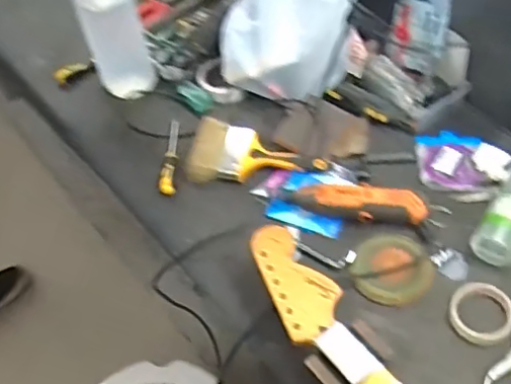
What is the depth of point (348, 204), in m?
0.895
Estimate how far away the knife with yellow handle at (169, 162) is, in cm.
99.9
